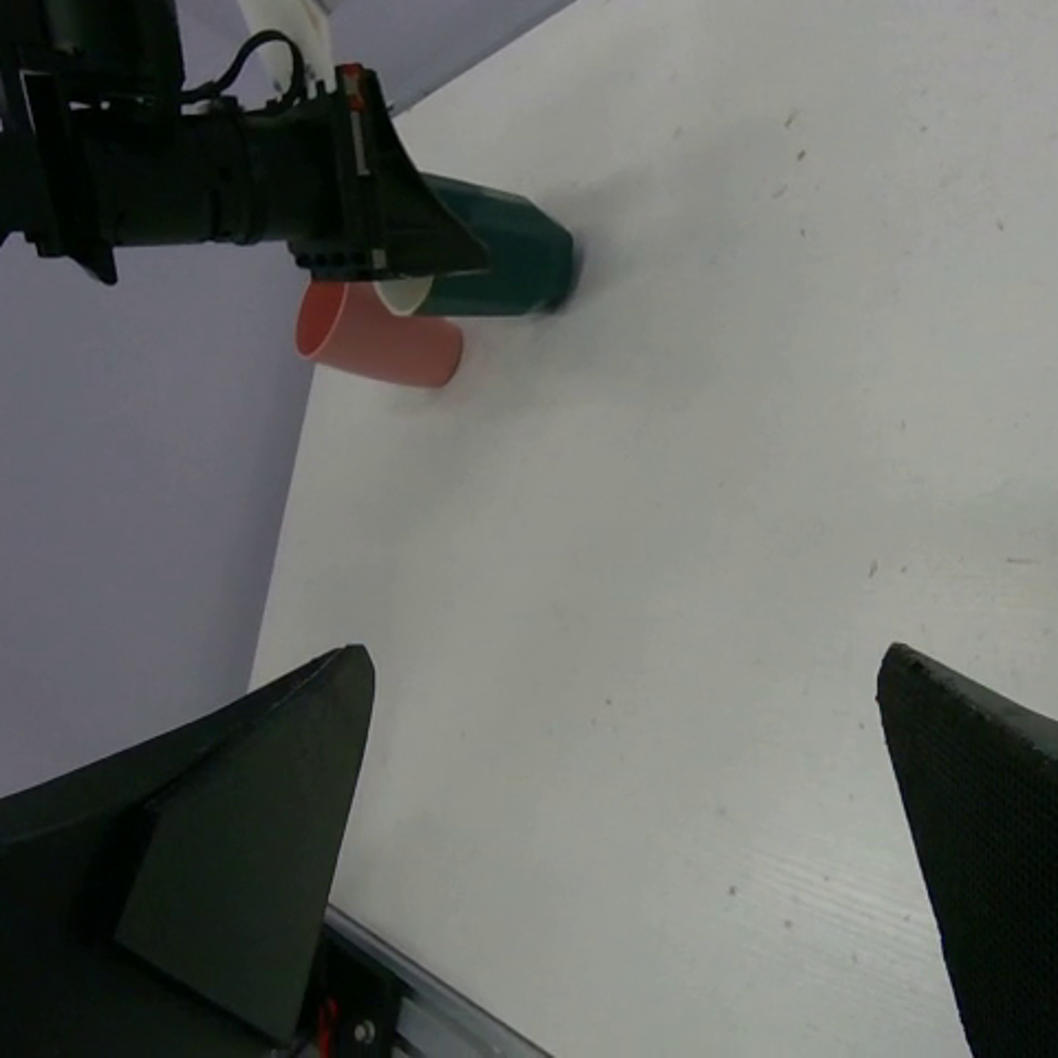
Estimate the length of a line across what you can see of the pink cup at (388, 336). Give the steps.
True span ≈ 12.1 cm
Edges: (299, 310), (460, 358)
Apparent span = sqrt((460 - 299)^2 + (358 - 310)^2) = 168 px
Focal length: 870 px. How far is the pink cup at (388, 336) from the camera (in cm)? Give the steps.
Distance from the camera = focal length * true span / apparent span = 870 * 12.1 / 168 = 62.7 cm
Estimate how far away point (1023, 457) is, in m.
0.343
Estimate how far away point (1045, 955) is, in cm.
8.9
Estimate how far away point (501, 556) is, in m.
0.576
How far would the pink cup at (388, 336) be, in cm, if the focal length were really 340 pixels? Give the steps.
Distance from the camera = focal length * true span / apparent span = 340 * 12.1 / 168 = 24.5 cm
